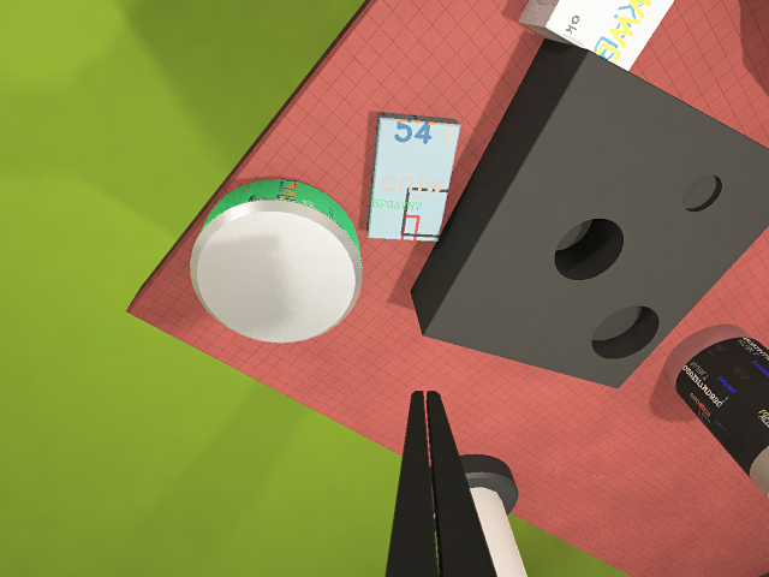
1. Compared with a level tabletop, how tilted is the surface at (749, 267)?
0°
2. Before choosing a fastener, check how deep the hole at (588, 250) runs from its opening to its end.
1.2 in
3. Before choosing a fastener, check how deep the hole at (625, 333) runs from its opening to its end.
0.7 in
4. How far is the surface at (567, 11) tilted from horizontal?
0°
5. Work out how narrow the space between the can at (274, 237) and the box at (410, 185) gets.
0.2 in
